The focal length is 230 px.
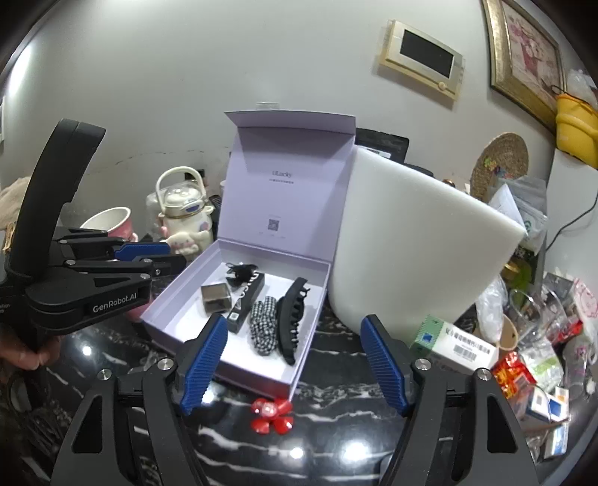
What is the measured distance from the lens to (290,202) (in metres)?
0.383

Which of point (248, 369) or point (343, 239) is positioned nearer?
point (248, 369)

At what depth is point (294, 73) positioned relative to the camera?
43.1 cm

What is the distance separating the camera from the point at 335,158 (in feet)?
1.160

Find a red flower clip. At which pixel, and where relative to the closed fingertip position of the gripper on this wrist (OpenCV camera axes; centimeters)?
(272, 410), offset (-2.5, 13.1, 7.8)

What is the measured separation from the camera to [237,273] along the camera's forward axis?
0.390 m

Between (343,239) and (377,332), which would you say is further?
(343,239)

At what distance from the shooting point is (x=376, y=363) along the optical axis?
0.299 feet

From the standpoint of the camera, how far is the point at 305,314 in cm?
36.0

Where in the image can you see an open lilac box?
(283,378)

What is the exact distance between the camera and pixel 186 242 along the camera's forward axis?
0.374 meters

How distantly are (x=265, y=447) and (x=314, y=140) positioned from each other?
45.0 cm

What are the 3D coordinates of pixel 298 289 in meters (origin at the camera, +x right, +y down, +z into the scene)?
(0.005, 0.049, 0.331)

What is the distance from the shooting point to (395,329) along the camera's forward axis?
29.2 centimetres

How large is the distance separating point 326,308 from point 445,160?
0.531 m

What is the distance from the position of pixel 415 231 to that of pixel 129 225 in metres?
0.356

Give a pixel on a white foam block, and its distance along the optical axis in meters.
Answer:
(418, 254), 0.230 meters

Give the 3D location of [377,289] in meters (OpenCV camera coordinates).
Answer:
(0.109, 0.045, 0.288)

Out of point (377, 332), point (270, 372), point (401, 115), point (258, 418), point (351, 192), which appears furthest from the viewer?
point (401, 115)

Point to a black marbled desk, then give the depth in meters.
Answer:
[336, 440], 0.199 meters

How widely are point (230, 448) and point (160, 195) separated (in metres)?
0.402
